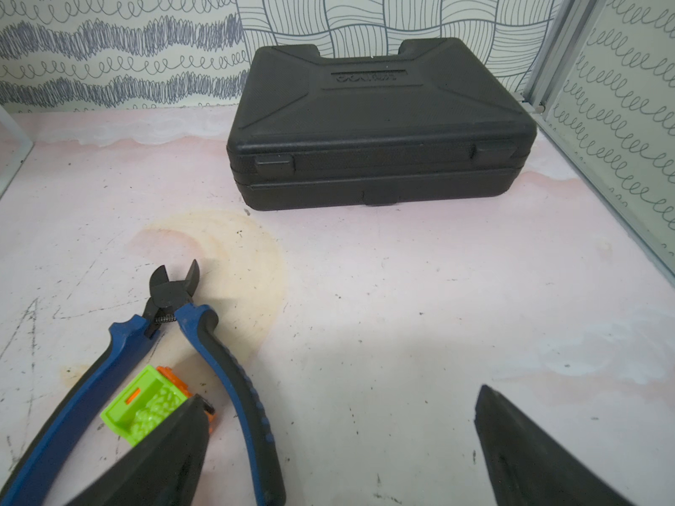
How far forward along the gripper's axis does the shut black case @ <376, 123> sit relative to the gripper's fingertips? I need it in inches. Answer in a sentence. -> The forward offset of the shut black case @ <376, 123> from the gripper's fingertips along the approach axis is 6.4 in.
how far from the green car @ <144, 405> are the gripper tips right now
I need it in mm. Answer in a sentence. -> The distance separating the green car @ <144, 405> from the fingertips is 98 mm.
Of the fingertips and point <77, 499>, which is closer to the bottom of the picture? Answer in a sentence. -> Point <77, 499> is closer to the bottom edge than the fingertips.
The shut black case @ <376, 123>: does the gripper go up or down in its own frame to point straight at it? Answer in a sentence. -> In the gripper frame, pointing straight at the shut black case @ <376, 123> requires the gripper to move up.
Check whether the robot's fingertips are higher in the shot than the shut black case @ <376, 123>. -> No.
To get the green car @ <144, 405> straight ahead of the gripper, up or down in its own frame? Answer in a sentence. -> In the tool frame, the vertical direction toward the green car @ <144, 405> is down.
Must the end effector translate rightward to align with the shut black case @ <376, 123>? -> yes
